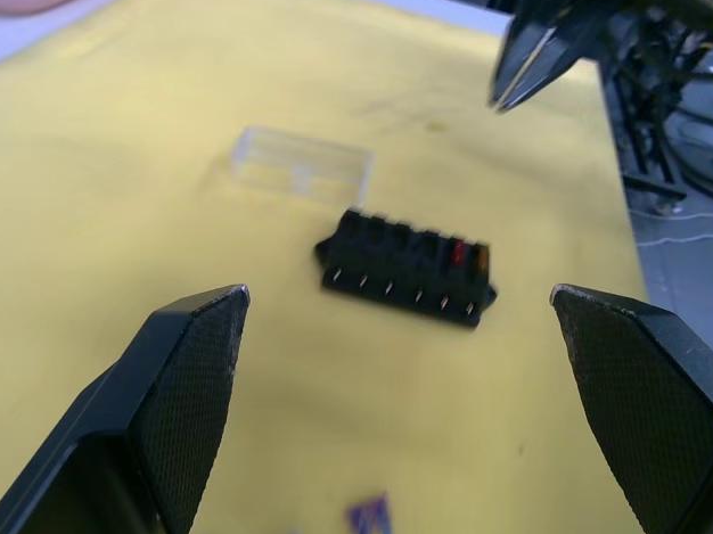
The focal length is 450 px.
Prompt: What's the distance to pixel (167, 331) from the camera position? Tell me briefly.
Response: It's about 6.9 cm away.

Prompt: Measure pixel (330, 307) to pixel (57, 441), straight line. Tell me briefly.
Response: Around 19.8 cm.

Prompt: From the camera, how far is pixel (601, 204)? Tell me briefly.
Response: The camera is 35.1 cm from pixel (601, 204).

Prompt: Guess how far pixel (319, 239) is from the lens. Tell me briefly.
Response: The camera is 28.2 cm from pixel (319, 239).

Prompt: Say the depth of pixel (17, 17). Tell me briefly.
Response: Looks like 40.6 cm.

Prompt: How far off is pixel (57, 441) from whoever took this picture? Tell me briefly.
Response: 5.5 cm.

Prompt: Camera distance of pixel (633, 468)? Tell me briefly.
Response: It's roughly 7.2 cm from the lens.

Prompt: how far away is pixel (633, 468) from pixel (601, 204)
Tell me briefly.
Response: ~32.6 cm

